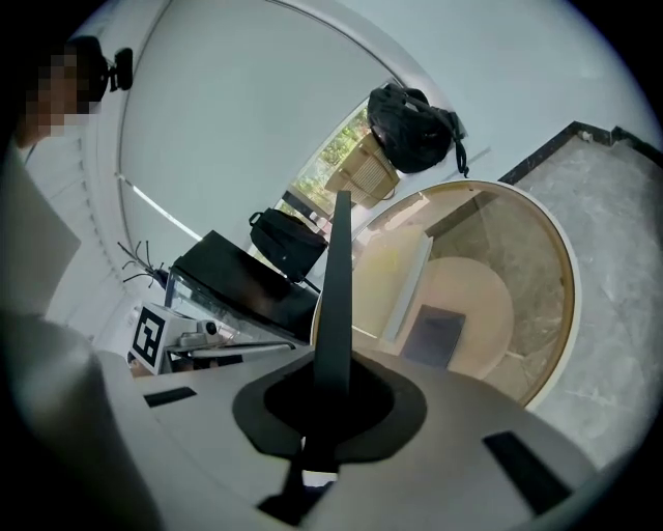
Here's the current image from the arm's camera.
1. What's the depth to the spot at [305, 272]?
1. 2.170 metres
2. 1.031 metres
2.
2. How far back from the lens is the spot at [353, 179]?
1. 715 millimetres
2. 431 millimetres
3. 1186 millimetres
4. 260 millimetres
1.
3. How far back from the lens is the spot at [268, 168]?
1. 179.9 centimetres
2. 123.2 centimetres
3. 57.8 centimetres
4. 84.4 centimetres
4.
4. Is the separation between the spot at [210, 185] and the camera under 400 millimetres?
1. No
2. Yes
1.
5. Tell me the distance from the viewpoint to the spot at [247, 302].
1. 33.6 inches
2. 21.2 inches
1.
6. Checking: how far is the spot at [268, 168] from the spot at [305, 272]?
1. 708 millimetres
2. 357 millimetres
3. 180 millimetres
1.
